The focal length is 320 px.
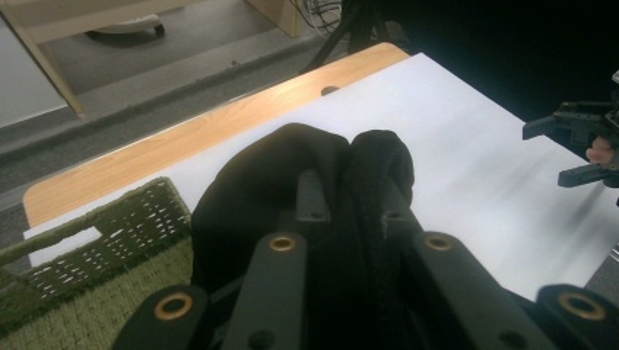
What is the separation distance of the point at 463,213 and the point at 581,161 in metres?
0.278

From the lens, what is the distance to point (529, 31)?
1.188 metres

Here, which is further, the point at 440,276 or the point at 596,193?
the point at 596,193

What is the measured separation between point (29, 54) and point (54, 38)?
0.100 m

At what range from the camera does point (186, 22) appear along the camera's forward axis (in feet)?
6.119

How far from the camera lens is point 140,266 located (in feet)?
1.302

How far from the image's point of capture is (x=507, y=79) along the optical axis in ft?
4.359

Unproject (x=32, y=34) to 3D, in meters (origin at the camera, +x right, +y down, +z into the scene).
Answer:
(-0.975, -0.497, 1.108)

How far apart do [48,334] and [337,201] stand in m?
0.424

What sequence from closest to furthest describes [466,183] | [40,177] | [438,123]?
[466,183] < [438,123] < [40,177]

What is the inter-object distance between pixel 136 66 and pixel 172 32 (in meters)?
0.342

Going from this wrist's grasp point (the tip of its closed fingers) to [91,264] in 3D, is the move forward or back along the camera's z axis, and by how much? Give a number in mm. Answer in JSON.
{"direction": "forward", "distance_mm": 251}

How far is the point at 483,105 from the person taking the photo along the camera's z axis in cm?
64.1

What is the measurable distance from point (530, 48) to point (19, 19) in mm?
1833

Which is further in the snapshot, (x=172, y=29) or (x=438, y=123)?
(x=172, y=29)

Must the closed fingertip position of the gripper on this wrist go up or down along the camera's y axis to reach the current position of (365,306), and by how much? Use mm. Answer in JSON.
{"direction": "down", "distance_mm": 23}

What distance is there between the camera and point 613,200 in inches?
20.32

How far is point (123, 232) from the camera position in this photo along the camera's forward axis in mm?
362

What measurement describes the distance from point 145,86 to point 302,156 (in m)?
1.654

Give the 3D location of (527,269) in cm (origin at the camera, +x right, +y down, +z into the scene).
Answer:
(30.4, 13.1, 43.8)

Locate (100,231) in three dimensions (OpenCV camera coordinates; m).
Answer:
(-0.223, 0.060, 0.334)

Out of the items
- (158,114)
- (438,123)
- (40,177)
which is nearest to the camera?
(438,123)

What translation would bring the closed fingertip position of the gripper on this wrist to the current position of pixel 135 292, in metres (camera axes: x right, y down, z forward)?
(-0.220, 0.134, 0.265)

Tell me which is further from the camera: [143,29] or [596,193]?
[143,29]

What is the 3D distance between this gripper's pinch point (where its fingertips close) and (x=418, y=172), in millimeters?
448

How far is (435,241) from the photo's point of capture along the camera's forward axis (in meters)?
0.073

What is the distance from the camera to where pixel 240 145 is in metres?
0.536
